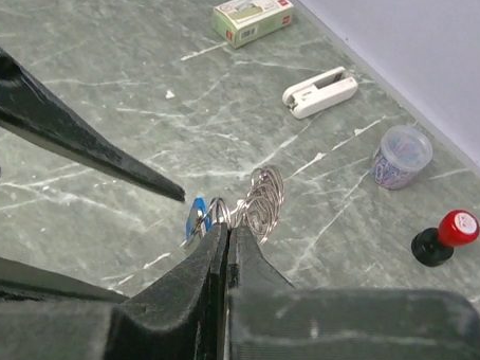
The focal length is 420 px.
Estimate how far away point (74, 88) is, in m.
0.520
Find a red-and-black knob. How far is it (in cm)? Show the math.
Pixel: (434, 245)
Opposite edges: (416, 258), (475, 217)
Apparent span = √((475 − 416)² + (258 − 217)²) = 72 px
True span ≈ 8.0 cm
Depth = focal length × true span / apparent span = 420 × 8.0 / 72 = 46.7 cm
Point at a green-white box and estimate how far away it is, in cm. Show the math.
Pixel: (262, 12)
Opposite edges: (217, 31), (286, 0)
Apparent span = √((286 − 217)² + (31 − 0)²) = 76 px
True span ≈ 11.6 cm
Depth = focal length × true span / apparent span = 420 × 11.6 / 76 = 64.1 cm
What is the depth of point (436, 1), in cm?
51.4
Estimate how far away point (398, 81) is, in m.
0.613
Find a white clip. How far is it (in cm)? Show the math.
Pixel: (322, 91)
Opposite edges: (288, 106), (353, 78)
Apparent span = √((353 − 288)² + (106 − 78)²) = 71 px
True span ≈ 9.9 cm
Depth = focal length × true span / apparent span = 420 × 9.9 / 71 = 58.6 cm
